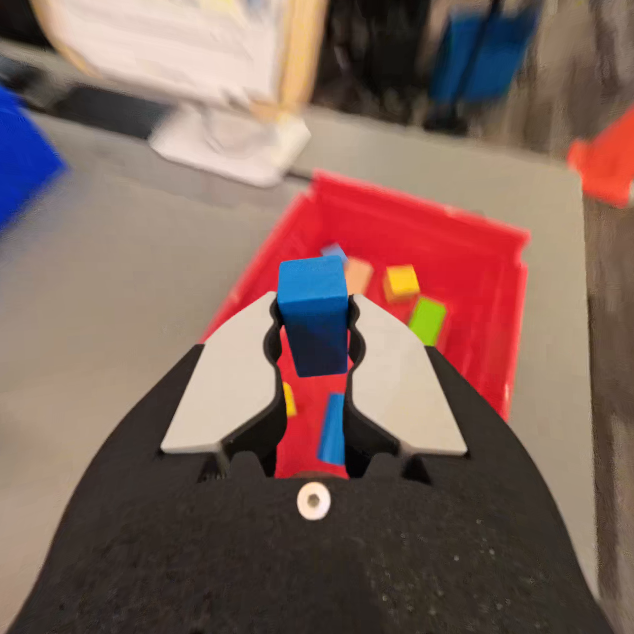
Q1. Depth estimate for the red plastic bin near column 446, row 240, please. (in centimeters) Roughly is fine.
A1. 28 cm

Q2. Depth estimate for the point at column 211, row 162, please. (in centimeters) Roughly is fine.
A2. 43 cm

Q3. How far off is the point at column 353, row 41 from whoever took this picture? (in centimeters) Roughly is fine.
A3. 163 cm

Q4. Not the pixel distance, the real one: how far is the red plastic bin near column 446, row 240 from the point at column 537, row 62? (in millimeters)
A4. 2601 mm

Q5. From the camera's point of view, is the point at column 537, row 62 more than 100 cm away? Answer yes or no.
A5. yes

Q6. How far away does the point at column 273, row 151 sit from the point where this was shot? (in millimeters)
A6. 440 mm

